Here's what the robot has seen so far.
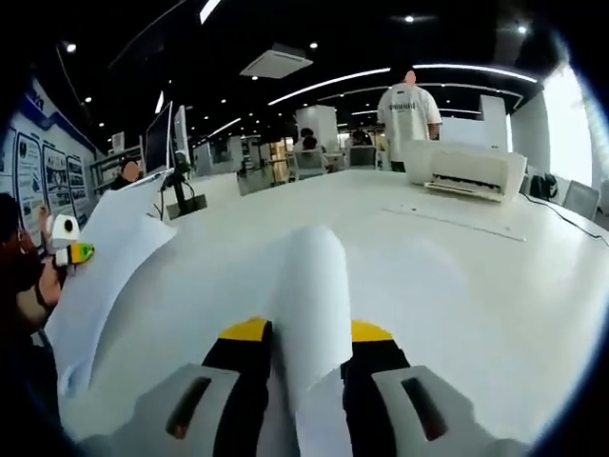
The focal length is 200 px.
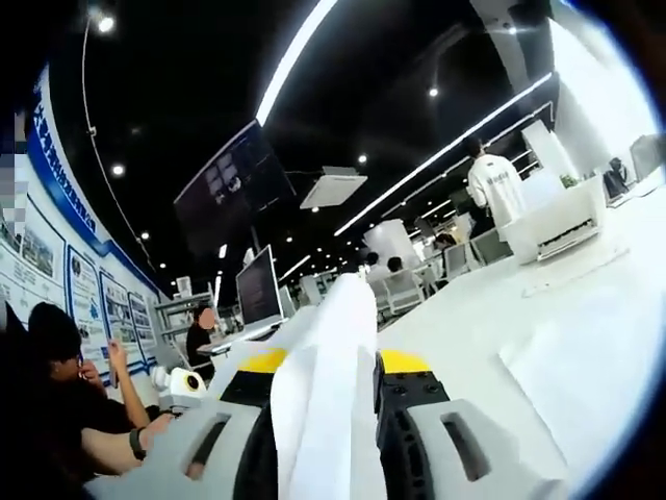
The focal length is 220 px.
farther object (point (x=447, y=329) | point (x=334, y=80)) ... point (x=334, y=80)
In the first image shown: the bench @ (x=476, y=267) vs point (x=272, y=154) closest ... the bench @ (x=476, y=267)
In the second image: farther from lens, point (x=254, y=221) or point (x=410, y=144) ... point (x=410, y=144)
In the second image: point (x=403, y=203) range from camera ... 553.3 cm
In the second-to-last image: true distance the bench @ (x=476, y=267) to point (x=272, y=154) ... 547.3 cm
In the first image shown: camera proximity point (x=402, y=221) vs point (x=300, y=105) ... point (x=402, y=221)
